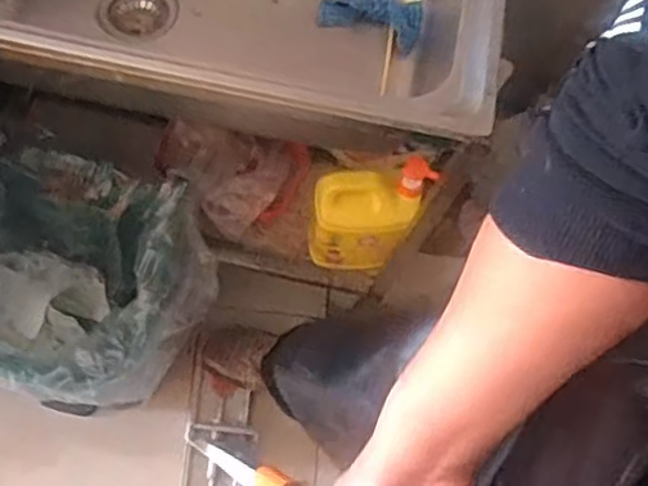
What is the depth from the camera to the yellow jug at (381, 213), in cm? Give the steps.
Edge pixels: (317, 180), (439, 180)
True size across the view ≈ 17.4 cm
Apparent size = 439 − 317 = 122 px
Focal length ≈ 750 px
Distance from the camera = focal length × true size ÷ apparent size = 750 × 17.4 ÷ 122 = 107.0 cm
